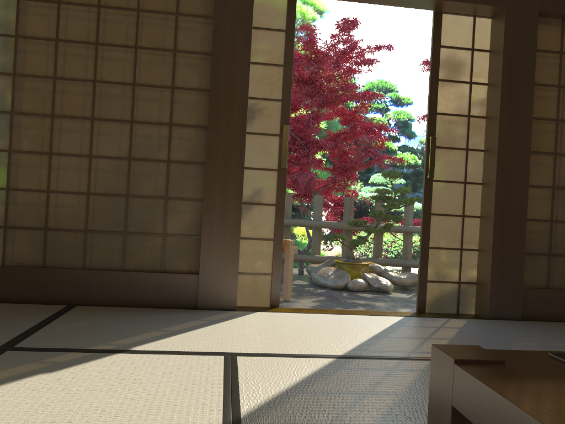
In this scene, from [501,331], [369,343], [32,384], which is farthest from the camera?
[501,331]

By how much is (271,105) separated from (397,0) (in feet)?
3.81

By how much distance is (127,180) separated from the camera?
329cm

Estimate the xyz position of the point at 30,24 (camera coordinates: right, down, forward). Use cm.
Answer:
(-166, -123, 321)

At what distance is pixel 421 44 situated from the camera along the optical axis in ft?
32.4

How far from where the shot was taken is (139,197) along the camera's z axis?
3.29 metres

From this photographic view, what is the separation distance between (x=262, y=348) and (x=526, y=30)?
115 inches

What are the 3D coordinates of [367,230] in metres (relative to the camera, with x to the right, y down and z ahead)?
(0.95, 0.21, 5.49)

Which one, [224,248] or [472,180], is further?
[472,180]

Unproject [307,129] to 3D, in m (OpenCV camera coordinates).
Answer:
(0.33, -1.10, 6.51)

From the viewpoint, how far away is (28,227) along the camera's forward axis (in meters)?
3.21

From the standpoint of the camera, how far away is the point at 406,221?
20.7ft

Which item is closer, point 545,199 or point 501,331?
point 501,331

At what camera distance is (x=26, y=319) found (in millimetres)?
2693

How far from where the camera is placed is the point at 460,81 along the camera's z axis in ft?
12.0

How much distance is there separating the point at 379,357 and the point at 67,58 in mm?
2707

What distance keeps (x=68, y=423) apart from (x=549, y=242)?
3423mm

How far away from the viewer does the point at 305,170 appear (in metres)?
7.51

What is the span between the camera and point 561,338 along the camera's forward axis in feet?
9.83

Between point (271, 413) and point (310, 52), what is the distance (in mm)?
4897

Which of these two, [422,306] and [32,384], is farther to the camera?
[422,306]

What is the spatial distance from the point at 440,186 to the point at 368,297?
1.54 metres

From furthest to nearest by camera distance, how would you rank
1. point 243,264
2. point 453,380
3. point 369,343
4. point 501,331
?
point 243,264 → point 501,331 → point 369,343 → point 453,380
